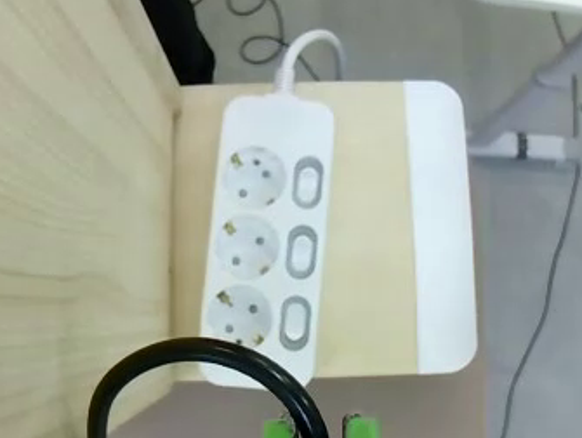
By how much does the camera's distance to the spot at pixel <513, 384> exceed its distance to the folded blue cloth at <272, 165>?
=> Folded blue cloth not found.
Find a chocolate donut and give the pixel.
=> No chocolate donut in view.
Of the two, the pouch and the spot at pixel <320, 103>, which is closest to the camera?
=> No pouch in view.
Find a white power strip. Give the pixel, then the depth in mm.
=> <261, 251>, 373 mm
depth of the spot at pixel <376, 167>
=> About 423 mm.
